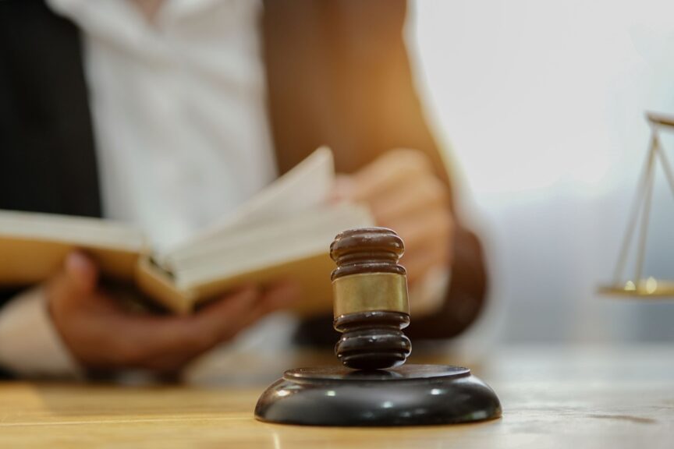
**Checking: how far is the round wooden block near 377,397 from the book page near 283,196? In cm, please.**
21.6

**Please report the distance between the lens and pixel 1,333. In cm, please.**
83.0

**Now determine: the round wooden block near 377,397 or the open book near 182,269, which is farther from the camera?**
open book

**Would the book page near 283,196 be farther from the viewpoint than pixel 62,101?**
No.

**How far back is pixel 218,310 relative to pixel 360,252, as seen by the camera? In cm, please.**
25.7

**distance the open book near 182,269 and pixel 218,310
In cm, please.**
7.2

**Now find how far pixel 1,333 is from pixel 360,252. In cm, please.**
40.4

